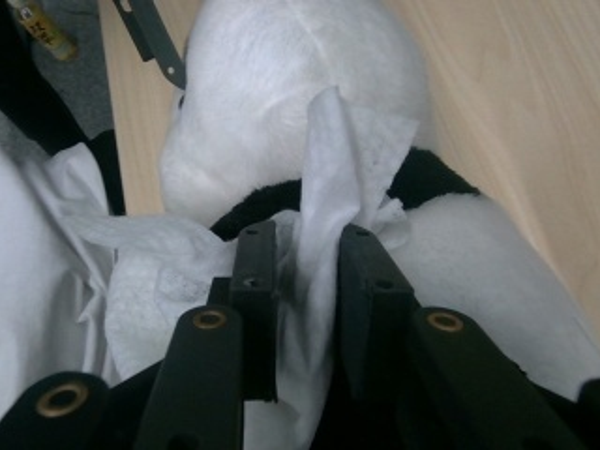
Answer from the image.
Could you estimate how far the wipe at pixel x=344, y=141 is from the camera?
1. 0.058 m
2. 0.106 m
Answer: 2
Could you estimate how far the spot at pixel x=372, y=347 is from the camera?
1. 0.249 m
2. 0.137 m
3. 0.042 m
4. 0.076 m
Answer: 4
Could you estimate how far the spot at pixel x=550, y=242 is from the camera?
1. 0.231 m
2. 0.105 m
Answer: 1
Could you estimate how far the spot at pixel x=501, y=398 is from the camera?
1. 0.054 m
2. 0.084 m
Answer: 1
Could you estimate how far the spot at pixel x=57, y=85 is from the camera?
1. 1.095 m
2. 1.672 m
Answer: 1
Could you estimate how far the spot at pixel x=477, y=60 is from the camera?
1. 0.123 m
2. 0.262 m
Answer: 2
